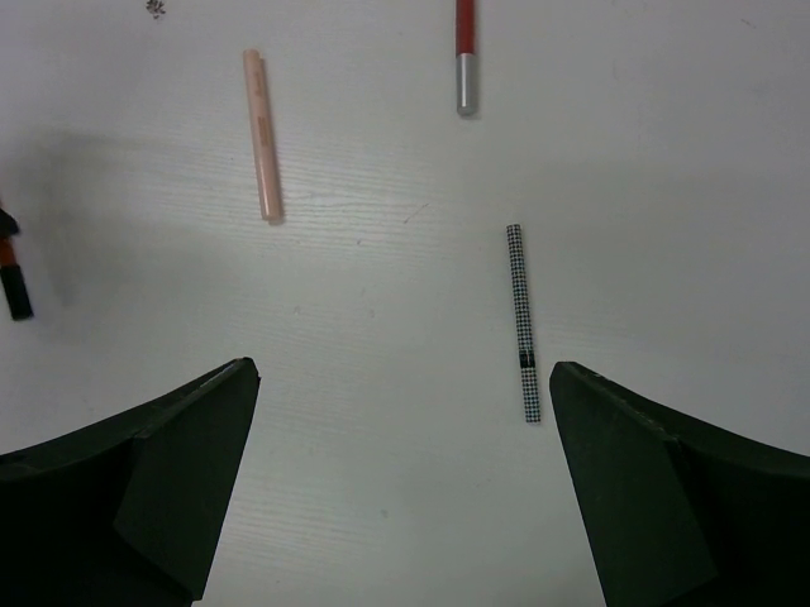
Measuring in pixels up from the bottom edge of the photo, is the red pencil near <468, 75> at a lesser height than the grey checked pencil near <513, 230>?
No.
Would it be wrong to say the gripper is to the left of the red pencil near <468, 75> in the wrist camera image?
No.
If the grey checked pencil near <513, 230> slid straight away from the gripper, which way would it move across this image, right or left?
Right.
